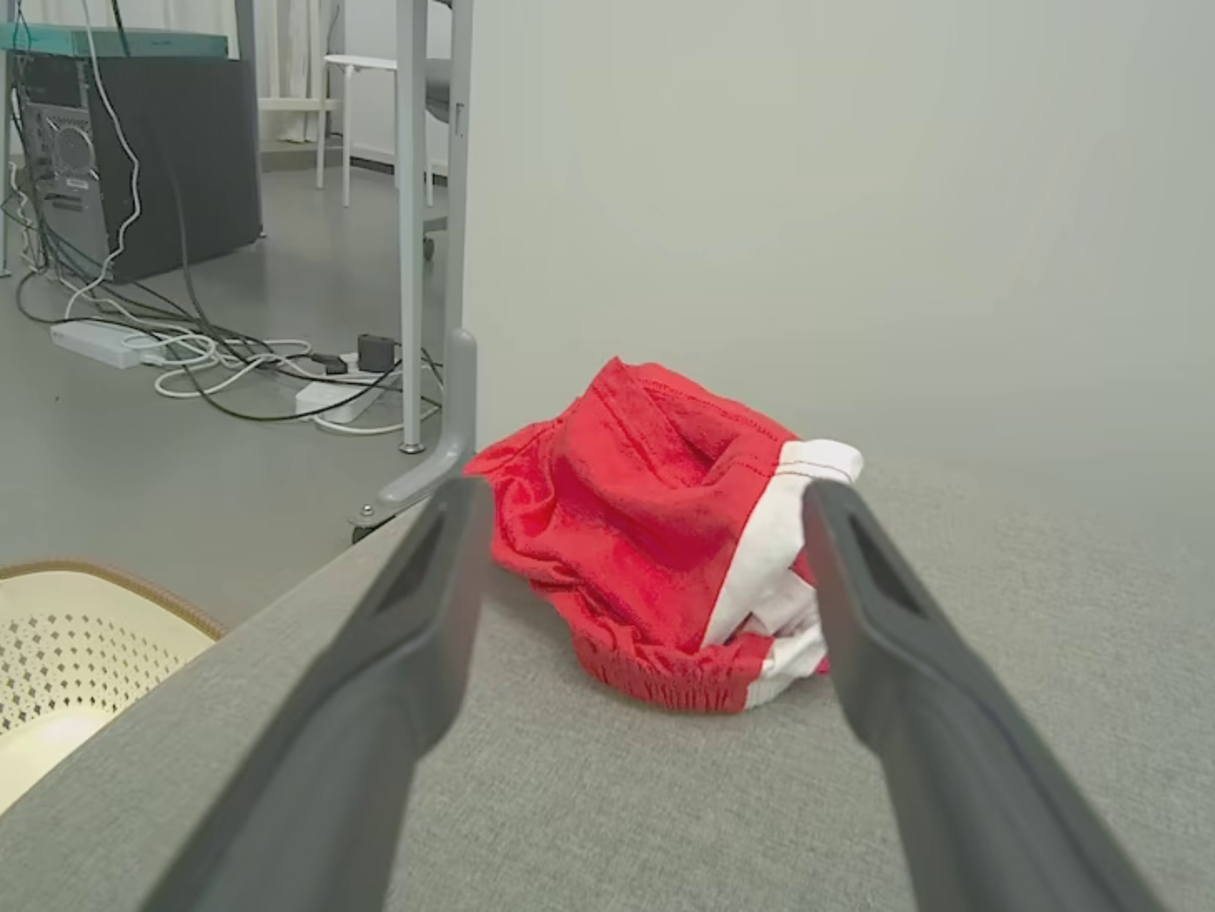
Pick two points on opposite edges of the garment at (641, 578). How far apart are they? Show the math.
Actual size ≈ 12.1 cm
Edge pixels: (599, 680), (719, 397)
Size in the image = sqrt((719 - 599)^2 + (680 - 397)^2) = 307 px
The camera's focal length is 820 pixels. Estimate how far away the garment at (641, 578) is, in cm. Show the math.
Distance from the camera = focal length * actual size / size in the image = 820 * 12.1 / 307 = 32.3 cm
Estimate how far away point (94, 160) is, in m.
1.616
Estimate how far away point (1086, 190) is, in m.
0.699
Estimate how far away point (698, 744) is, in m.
0.284
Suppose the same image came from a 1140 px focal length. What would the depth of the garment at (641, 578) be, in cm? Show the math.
Distance from the camera = focal length * actual size / size in the image = 1140 * 12.1 / 307 = 44.9 cm
